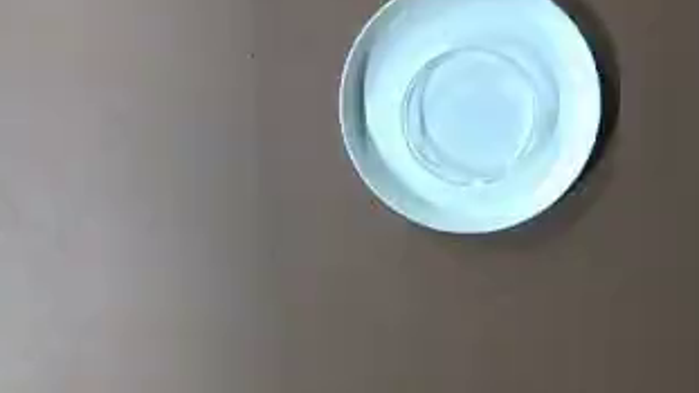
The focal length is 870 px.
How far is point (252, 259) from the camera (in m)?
0.664
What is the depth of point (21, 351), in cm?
68.9
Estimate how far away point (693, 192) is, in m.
0.629
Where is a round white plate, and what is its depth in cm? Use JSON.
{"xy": [470, 97], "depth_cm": 63.2}
